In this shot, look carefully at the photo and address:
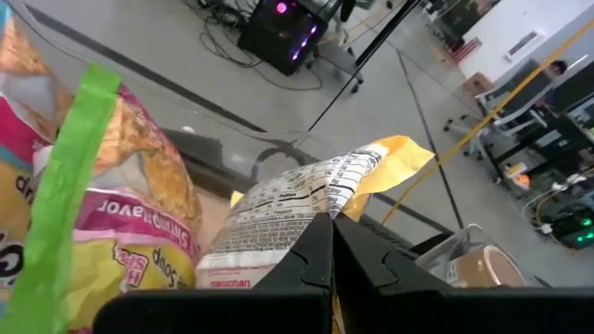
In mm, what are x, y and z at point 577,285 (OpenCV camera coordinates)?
(2904, 1201, 3110)

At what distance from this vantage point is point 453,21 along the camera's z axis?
5.584m

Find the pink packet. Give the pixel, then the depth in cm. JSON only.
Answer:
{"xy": [130, 223], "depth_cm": 11.7}

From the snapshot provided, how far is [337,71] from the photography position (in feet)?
9.478

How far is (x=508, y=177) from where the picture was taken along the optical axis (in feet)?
11.606

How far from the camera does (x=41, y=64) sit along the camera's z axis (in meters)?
0.124

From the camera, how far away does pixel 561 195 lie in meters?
3.602

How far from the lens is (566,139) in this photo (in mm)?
3252

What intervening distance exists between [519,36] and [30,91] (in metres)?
6.677

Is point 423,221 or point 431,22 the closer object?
point 423,221

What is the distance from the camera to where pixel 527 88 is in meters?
3.143

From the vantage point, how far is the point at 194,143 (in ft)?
0.878

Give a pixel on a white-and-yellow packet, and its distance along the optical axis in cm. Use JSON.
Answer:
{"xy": [311, 200], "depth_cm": 12.0}

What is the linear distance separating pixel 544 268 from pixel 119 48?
3.879 meters

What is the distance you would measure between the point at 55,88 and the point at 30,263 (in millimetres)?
74

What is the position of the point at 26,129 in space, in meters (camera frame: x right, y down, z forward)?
(-0.098, -0.015, 0.107)

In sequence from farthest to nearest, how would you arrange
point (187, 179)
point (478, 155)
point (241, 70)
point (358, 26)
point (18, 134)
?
point (478, 155) → point (358, 26) → point (241, 70) → point (187, 179) → point (18, 134)

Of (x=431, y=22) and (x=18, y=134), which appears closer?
(x=18, y=134)

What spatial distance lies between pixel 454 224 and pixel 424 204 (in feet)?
1.074
